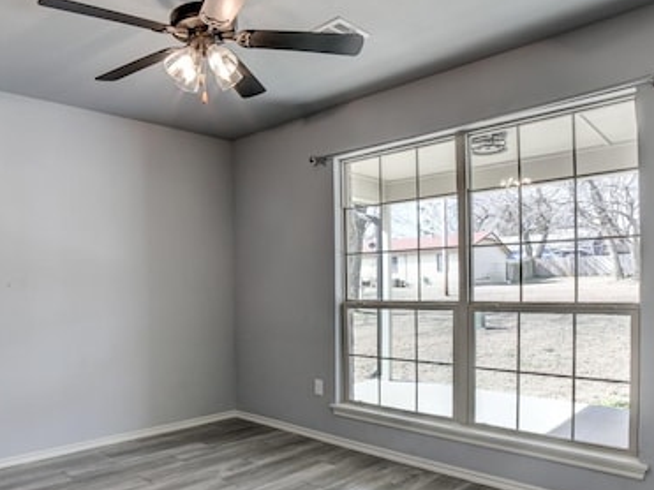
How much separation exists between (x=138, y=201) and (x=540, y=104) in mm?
2922

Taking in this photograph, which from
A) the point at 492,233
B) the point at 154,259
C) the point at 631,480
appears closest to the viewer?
the point at 631,480

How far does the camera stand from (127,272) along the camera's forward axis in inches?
159

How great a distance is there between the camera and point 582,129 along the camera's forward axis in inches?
122

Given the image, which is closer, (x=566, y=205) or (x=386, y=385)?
(x=566, y=205)

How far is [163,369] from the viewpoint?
4184 millimetres

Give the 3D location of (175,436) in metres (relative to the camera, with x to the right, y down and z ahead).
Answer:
(-1.24, 1.55, 4.01)

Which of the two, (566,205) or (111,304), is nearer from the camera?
(566,205)

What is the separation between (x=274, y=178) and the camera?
14.8ft

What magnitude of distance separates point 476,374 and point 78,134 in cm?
328

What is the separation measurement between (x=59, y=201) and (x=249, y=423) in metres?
2.41

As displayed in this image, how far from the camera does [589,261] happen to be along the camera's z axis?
9.91 ft

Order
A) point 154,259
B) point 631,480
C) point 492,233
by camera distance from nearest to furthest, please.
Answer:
point 631,480 < point 492,233 < point 154,259

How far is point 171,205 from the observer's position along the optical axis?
14.3 ft

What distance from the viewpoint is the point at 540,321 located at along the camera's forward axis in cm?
317

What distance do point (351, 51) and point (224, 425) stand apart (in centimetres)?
331

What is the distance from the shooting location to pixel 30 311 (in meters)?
3.44

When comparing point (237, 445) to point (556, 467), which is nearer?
point (556, 467)

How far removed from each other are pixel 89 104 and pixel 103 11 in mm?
2043

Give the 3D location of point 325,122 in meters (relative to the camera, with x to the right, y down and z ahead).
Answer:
(-0.04, -0.93, 4.14)

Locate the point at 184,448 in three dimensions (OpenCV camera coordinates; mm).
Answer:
(-1074, 1522, 3695)

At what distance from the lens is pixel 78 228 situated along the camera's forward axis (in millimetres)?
3750

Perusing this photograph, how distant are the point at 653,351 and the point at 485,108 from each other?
161 cm
